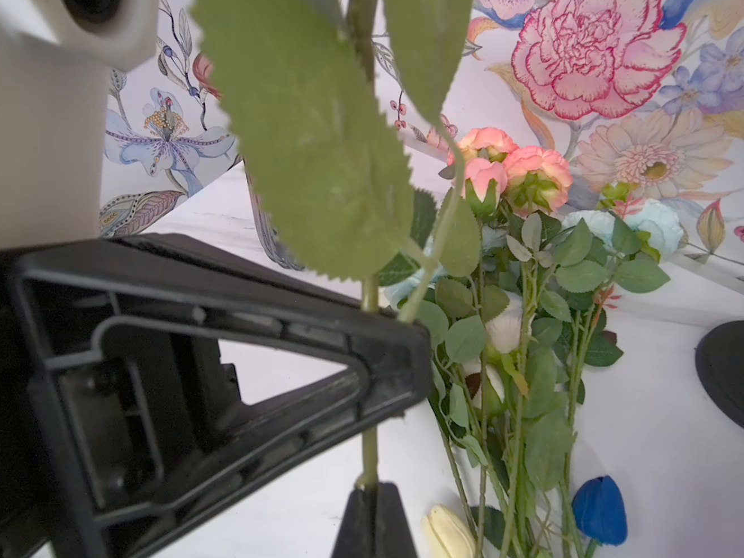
Tell me the distance from the viewpoint to the blue tulip at pixel [600, 511].
A) 27.3 centimeters
B) 17.8 centimeters
-> A)
is the blue tulip at pixel [600, 511] thinner than 2 centimeters across
A) No
B) Yes
-> A)
From where this photo was taken, how far away is the white tulip at pixel [447, 540]?
A) 54.3 centimeters
B) 38.5 centimeters
C) 19.4 centimeters
D) 27.3 centimeters
-> D)
